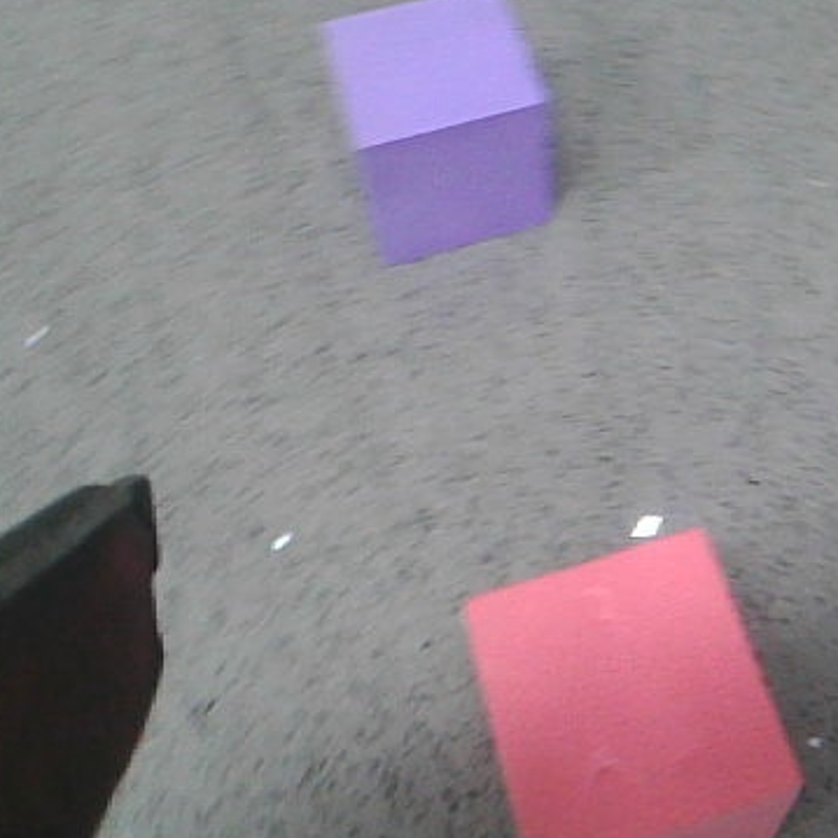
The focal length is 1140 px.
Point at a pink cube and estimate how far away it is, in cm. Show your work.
Pixel: (647, 764)
Edge pixels: (500, 761), (761, 680)
Apparent span = √((761 - 500)² + (761 - 680)²) = 273 px
Actual span ≈ 5.9 cm
Depth = focal length · actual span / apparent span = 1140 · 5.9 / 273 = 24.6 cm
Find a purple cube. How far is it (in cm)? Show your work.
Pixel: (440, 87)
Edge pixels: (418, 3), (481, 239)
Apparent span = √((481 - 418)² + (239 - 3)²) = 244 px
Actual span ≈ 8.2 cm
Depth = focal length · actual span / apparent span = 1140 · 8.2 / 244 = 38.3 cm
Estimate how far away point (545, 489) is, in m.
0.346
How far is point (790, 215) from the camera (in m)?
0.404
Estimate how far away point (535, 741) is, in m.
0.247
